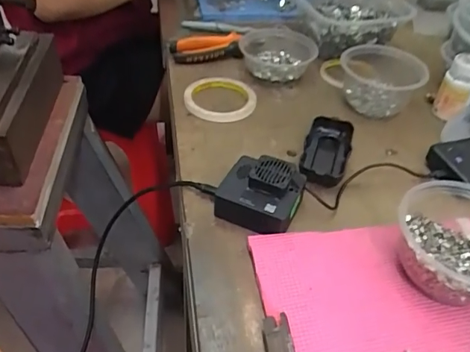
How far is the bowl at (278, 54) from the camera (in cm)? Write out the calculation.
Edges: (239, 48), (318, 48)
True size ≈ 12.2 cm
Size in the image = 318 − 239 = 79 px
Focal length ≈ 450 px
Depth = focal length × true size / size in the image = 450 × 12.2 / 79 = 69.5 cm
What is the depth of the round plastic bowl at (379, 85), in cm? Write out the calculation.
Edges: (343, 78), (429, 78)
True size ≈ 12.0 cm
Size in the image = 429 − 343 = 86 px
Depth = focal length × true size / size in the image = 450 × 12.0 / 86 = 62.8 cm
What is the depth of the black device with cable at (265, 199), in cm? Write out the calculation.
Edges: (223, 179), (298, 208)
True size ≈ 8.3 cm
Size in the image = √((298 − 223)² + (208 − 179)²) = 80 px
Depth = focal length × true size / size in the image = 450 × 8.3 / 80 = 46.7 cm
